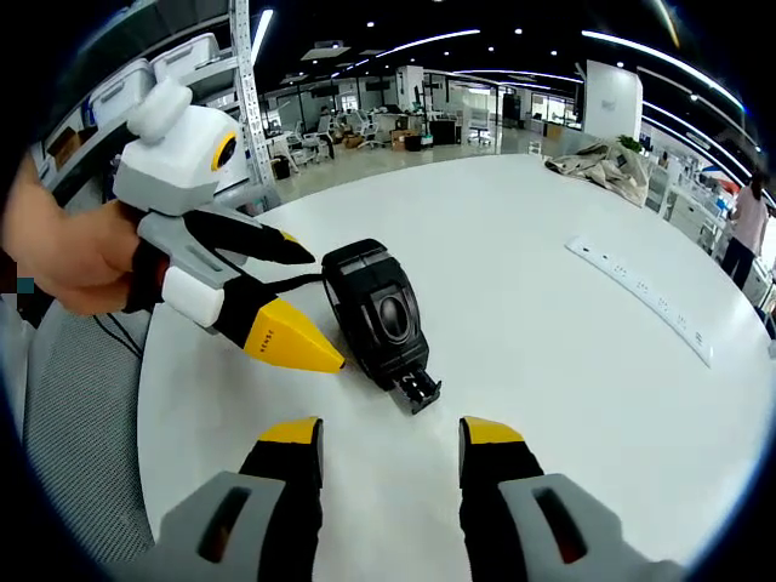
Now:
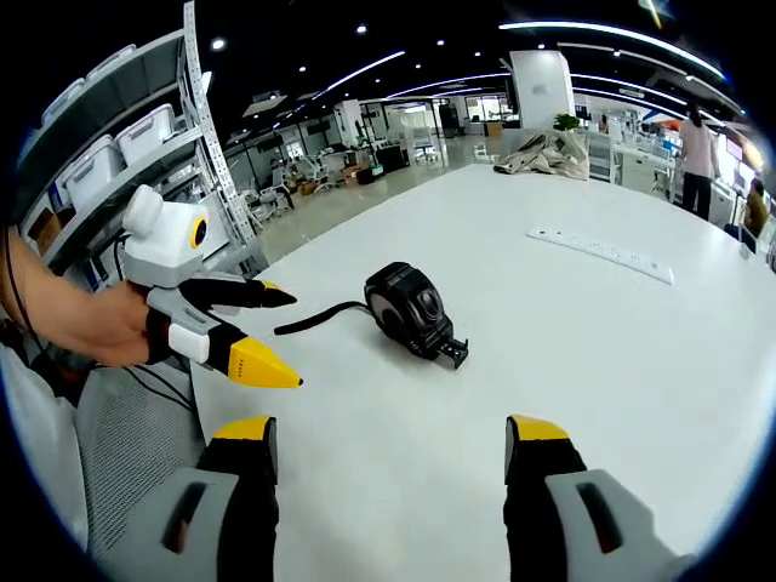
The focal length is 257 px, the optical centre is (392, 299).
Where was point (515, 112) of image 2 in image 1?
[579, 120]
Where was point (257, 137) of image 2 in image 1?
[313, 82]
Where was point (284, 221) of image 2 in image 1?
[321, 169]
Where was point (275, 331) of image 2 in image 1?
hidden
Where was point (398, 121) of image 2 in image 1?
[459, 98]
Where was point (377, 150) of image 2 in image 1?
[431, 121]
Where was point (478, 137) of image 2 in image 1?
[536, 135]
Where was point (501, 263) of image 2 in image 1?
[526, 275]
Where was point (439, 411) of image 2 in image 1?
[367, 464]
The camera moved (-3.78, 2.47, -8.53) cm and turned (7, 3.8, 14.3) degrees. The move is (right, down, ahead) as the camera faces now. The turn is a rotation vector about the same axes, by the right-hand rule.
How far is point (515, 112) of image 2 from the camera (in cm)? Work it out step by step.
Match in image 1: (579, 120)
Lens distortion: too large to triangulate
Depth by eye ≈ 398.5 cm
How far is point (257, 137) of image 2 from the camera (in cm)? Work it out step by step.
Match in image 1: (313, 82)
Lens distortion: too large to triangulate
Depth by eye ≈ 434.1 cm
